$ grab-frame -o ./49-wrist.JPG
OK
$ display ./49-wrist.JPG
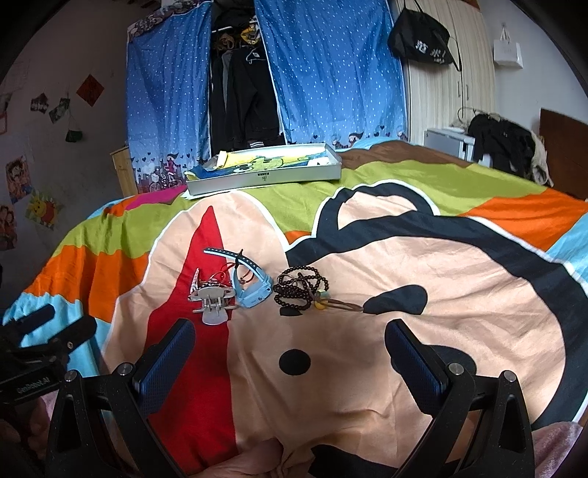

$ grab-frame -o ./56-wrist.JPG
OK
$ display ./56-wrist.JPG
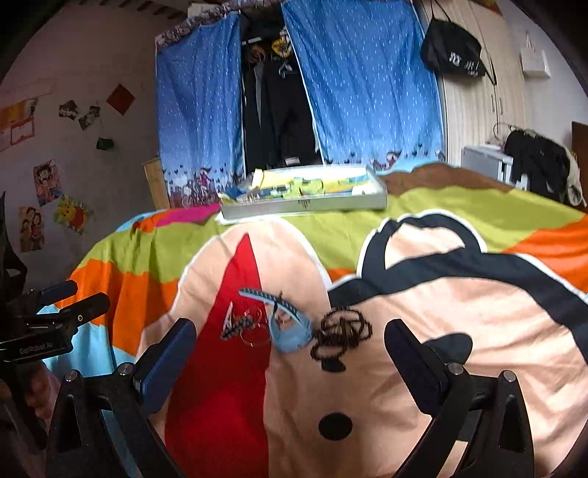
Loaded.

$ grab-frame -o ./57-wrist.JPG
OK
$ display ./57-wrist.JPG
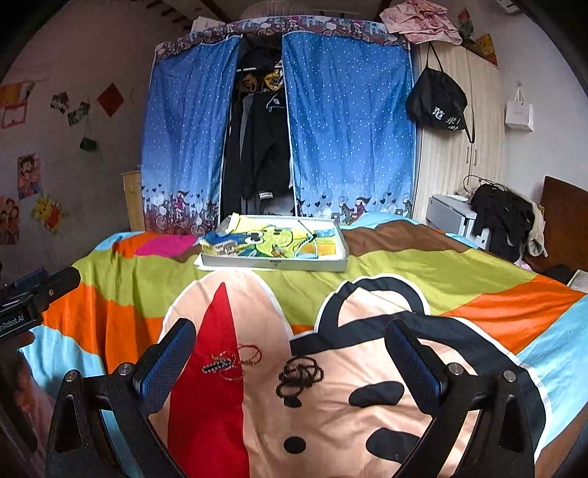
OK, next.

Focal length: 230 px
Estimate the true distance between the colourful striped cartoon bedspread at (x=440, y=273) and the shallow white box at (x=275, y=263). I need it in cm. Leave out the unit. 41.9
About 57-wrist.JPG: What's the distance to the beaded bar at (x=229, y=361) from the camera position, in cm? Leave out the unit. 38.1
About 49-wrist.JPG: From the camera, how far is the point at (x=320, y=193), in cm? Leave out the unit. 43.4
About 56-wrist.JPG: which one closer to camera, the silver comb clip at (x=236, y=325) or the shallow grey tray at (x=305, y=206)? silver comb clip
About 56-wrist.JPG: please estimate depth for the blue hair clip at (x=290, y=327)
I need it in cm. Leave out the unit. 30.1
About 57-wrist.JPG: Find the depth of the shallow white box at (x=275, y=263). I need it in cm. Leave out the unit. 50.8
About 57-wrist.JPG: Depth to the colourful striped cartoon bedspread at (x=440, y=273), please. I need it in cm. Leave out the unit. 48.6
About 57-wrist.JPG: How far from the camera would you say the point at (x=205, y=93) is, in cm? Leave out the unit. 94.7
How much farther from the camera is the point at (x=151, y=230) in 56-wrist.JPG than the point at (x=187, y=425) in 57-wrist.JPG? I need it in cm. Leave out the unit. 40.7
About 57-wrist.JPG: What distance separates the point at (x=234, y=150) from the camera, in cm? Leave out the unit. 110.8
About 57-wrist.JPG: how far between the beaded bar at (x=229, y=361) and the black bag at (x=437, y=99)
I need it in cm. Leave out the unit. 129.7
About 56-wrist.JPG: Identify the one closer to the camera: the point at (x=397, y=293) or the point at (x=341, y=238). point at (x=397, y=293)
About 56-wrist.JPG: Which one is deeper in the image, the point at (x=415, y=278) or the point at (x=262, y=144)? point at (x=262, y=144)
